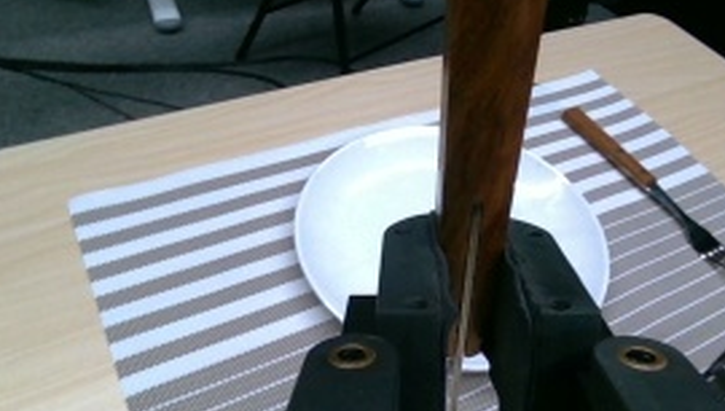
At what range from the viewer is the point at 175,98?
149.0 centimetres

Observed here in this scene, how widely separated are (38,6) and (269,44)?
0.65 m

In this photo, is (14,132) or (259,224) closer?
(259,224)

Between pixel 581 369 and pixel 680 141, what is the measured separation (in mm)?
478

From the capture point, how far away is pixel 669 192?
43.3 centimetres

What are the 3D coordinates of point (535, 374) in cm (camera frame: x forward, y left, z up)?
(7.6, -2.3, -2.3)

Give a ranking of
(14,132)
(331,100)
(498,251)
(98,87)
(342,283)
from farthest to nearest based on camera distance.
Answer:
(98,87), (14,132), (331,100), (342,283), (498,251)

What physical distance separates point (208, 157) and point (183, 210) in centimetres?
5.3

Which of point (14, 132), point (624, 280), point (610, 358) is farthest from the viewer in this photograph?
point (14, 132)

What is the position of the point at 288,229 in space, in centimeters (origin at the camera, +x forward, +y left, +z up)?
(38.3, 4.7, -1.6)

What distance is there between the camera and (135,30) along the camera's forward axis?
5.506 ft

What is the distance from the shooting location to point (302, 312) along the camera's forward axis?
1.118 ft

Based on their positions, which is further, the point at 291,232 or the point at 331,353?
the point at 291,232

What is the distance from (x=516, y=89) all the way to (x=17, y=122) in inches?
60.84

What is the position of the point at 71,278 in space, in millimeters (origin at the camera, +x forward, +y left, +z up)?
(350, 167, -42)

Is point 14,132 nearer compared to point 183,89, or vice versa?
point 14,132

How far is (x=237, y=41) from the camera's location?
167.4cm

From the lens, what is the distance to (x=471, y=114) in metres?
0.07

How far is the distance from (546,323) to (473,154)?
25 mm

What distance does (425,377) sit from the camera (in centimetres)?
7.6

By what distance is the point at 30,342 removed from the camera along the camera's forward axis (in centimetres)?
32.0

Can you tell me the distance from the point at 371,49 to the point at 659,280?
1397mm

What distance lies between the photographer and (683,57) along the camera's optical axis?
57.5 centimetres
